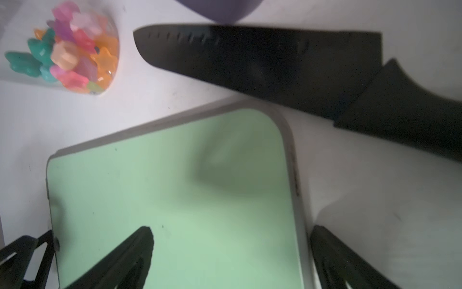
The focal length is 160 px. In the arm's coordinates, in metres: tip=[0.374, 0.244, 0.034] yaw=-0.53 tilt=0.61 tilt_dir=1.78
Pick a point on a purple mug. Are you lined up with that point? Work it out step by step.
Purple mug: at (220, 10)
Spot straight below the gripper: (245, 219)
Gap right in the image ≈ -0.015 m
Gap up in the image ≈ 0.135 m
Image right, in the arm's axes = (cos(yaw), sin(yaw)) = (cos(-0.53), sin(-0.53)) = (0.863, -0.506)
Image up, in the arm's axes = (-sin(yaw), cos(yaw)) = (0.506, 0.863)
Move = gap right * image right + gap up * image up = -0.015 * (0.863, -0.506) + 0.135 * (0.506, 0.863) = (0.055, 0.124) m
Goal = tip + move = (0.374, 0.244) + (0.055, 0.124) = (0.429, 0.368) m
Distance to move = sqrt(0.055^2 + 0.124^2) = 0.136 m
Lined up (within 0.02 m)? 0.136 >= 0.02, so no
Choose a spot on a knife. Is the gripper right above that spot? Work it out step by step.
Knife: at (262, 64)
Spot straight below the gripper: (245, 219)
Gap right in the image ≈ 0.013 m
Gap up in the image ≈ 0.098 m
Image right, in the arm's axes = (cos(yaw), sin(yaw)) = (cos(-0.53), sin(-0.53)) = (0.863, -0.506)
Image up, in the arm's axes = (-sin(yaw), cos(yaw)) = (0.506, 0.863)
Move = gap right * image right + gap up * image up = 0.013 * (0.863, -0.506) + 0.098 * (0.506, 0.863) = (0.061, 0.078) m
Goal = tip + move = (0.374, 0.244) + (0.061, 0.078) = (0.435, 0.322) m
Distance to move = sqrt(0.061^2 + 0.078^2) = 0.099 m
Lined up (within 0.02 m)? 0.099 >= 0.02, so no
